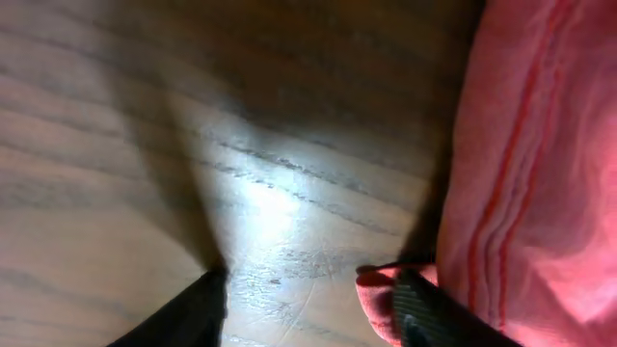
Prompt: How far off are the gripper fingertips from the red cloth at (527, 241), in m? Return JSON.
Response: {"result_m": 0.059}

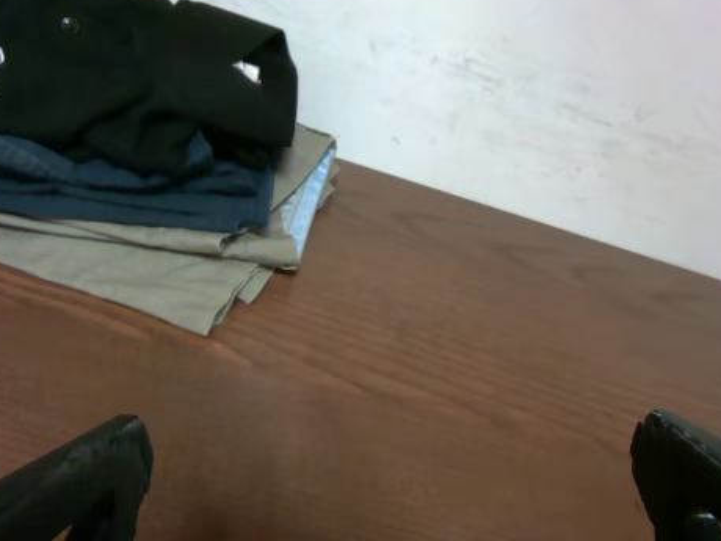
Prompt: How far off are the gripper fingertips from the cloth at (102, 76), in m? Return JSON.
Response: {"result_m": 0.361}

